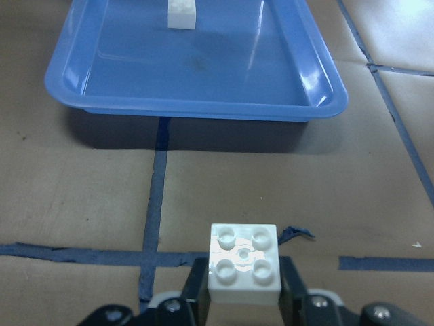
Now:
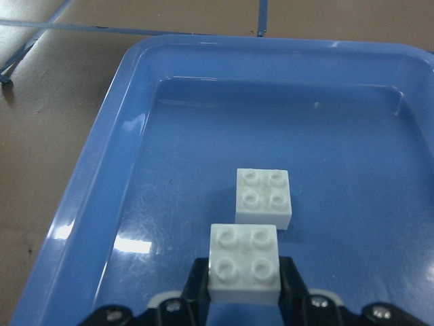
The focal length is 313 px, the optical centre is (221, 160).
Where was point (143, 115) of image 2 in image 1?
out of view
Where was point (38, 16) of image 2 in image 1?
out of view
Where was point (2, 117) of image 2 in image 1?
out of view
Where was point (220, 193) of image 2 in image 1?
[160, 18]
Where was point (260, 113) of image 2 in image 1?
out of view
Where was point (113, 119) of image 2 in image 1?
out of view
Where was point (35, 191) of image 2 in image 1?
[50, 14]
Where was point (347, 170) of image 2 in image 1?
[229, 14]
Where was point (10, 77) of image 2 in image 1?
out of view
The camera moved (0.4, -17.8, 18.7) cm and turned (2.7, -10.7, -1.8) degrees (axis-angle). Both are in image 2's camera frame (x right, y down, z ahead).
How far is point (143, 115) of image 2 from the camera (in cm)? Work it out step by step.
Match in image 1: out of view, so can't triangulate
Estimated depth ≈ 25.5 cm
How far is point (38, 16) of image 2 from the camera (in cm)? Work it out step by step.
Match in image 1: out of view, so can't triangulate
Estimated depth ≈ 36.7 cm
